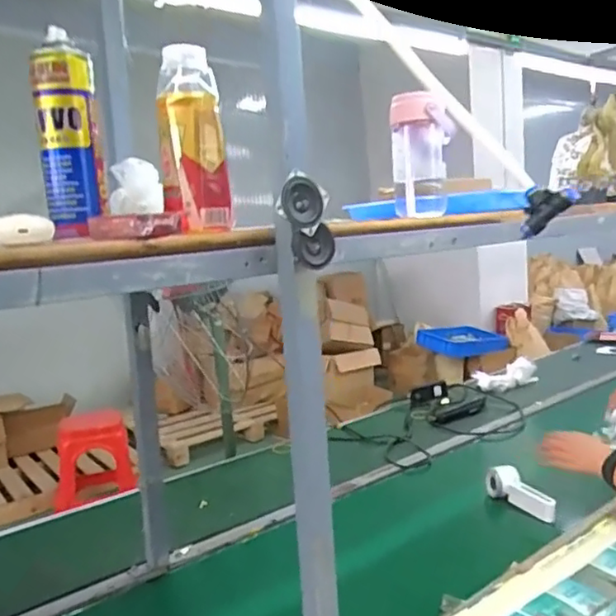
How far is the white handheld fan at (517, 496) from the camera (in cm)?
118.8
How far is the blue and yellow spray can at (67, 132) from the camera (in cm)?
66.0
